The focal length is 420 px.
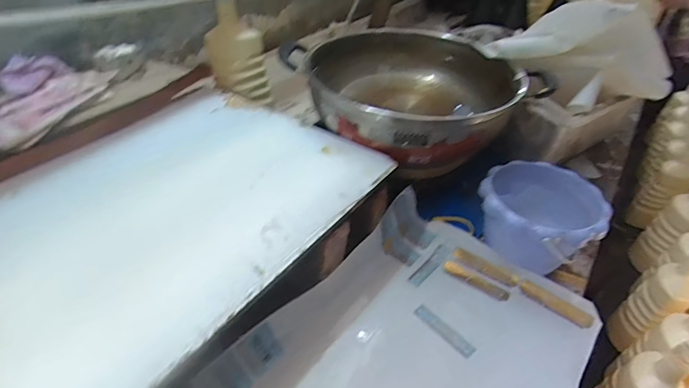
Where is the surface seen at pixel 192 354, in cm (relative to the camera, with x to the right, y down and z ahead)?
(-12.6, 13.3, 34.7)

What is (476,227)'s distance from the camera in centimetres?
62.3

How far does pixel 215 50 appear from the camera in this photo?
2.353ft

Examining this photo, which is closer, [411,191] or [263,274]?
[263,274]

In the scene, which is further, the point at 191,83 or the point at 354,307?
the point at 191,83

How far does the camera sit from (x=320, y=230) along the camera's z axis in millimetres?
458

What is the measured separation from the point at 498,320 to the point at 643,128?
50.54 inches

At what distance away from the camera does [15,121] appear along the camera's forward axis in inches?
23.03

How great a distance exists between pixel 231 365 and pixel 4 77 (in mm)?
581

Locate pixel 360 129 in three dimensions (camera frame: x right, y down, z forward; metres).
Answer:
(0.021, -0.086, 0.560)

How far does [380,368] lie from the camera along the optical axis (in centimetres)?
46.9

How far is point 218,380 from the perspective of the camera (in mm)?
434

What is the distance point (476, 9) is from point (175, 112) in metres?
0.876

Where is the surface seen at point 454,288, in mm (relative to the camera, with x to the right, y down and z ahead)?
(148, 128, 564)

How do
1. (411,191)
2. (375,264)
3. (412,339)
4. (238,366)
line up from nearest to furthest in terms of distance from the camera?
(238,366)
(412,339)
(375,264)
(411,191)

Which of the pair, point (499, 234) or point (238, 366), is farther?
point (499, 234)

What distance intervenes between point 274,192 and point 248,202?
0.107ft

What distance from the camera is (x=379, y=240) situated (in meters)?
0.591

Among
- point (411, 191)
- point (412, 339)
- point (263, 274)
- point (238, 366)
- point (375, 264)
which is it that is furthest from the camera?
point (411, 191)

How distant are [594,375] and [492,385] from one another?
1.703 ft

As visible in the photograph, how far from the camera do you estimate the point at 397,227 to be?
0.613m

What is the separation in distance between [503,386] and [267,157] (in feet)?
1.294

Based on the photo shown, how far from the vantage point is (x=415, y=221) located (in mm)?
644
